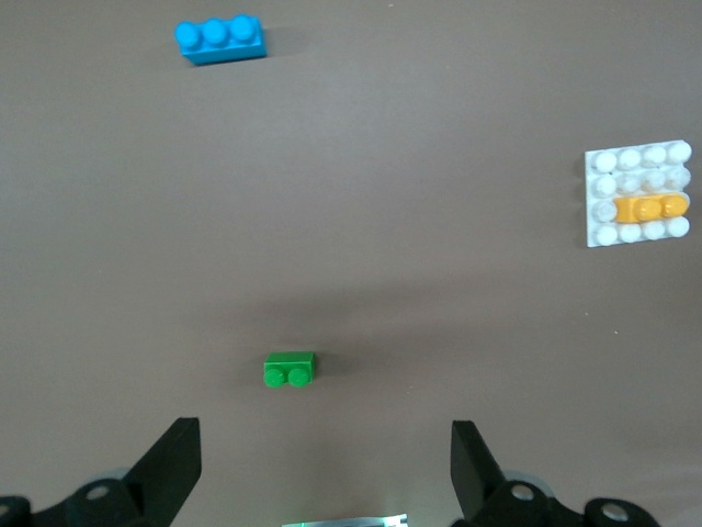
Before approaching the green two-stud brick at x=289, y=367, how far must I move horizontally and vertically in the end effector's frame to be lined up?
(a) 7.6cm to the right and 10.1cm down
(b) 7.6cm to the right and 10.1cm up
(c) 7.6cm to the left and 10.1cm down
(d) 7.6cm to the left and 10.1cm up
(c) 7.6cm to the left and 10.1cm down
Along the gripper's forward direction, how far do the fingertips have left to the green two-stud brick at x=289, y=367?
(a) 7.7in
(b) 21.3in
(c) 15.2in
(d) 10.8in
(c) 15.2in
